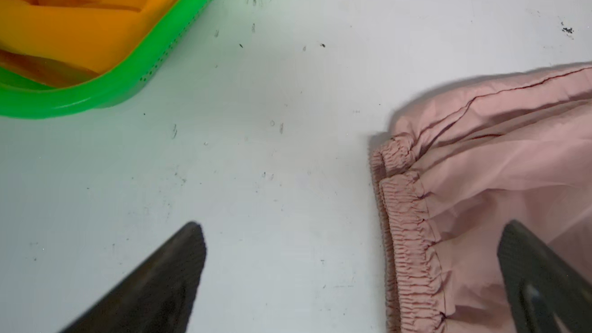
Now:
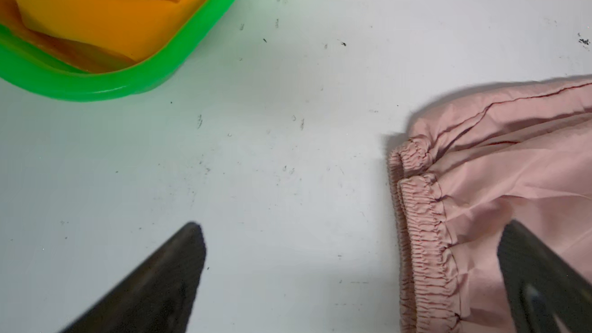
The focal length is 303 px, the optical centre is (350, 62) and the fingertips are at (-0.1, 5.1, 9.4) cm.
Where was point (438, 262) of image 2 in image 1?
[421, 261]
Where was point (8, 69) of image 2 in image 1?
out of view
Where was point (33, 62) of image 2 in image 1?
out of view
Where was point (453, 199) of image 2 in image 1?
[435, 196]
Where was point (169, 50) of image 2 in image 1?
[132, 61]
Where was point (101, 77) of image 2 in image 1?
[60, 92]
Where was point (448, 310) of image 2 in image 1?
[432, 309]
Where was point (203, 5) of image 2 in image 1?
[168, 12]
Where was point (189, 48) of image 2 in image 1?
[155, 57]
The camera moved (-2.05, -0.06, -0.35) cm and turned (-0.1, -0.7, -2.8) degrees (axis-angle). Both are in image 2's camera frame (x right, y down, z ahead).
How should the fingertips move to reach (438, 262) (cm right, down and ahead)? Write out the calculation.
Same point in image 1: (421, 261)
Lens distortion: small
With the camera's turn undone = (421, 261) rotated by (0.1, 0.7, 2.8) degrees = (415, 264)
Shift in x = 415 - 438 = -23 px
Pixels from centre = 415 - 350 = 65 px
Depth = (focal length * move right - pixels from centre * move ahead) / shift = (303 * (-2.05) - 65 * (-0.35)) / (-23) = (-621.15 - (-22.75)) / (-23) = -598.4 / (-23) = 26.0 cm
Right of the camera ≈ 7.5 cm
Down from the camera ≈ 16.1 cm
From the fingertips = (right, down, depth) - fingertips = (7.5, 16.1, 26.0) - (-0.1, 5.1, 9.4) = (7.6, 11.0, 16.6) cm
Between the fingers? no
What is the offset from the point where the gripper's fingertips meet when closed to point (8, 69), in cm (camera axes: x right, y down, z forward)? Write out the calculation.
Same point in image 1: out of view, so can't triangulate
Depth ≈ 17.8 cm
Right of the camera = (x - centre x) * depth / focal length = (8 - 350) * 17.8 / 303 = -20.1 cm
Down from the camera = (y - centre y) * depth / focal length = (69 - 62) * 17.8 / 303 = 0.4 cm
From the fingertips = (right, down, depth) - fingertips = (-20.1, 0.4, 17.8) - (-0.1, 5.1, 9.4) = (-20.0, -4.7, 8.4) cm
Between the fingers? no
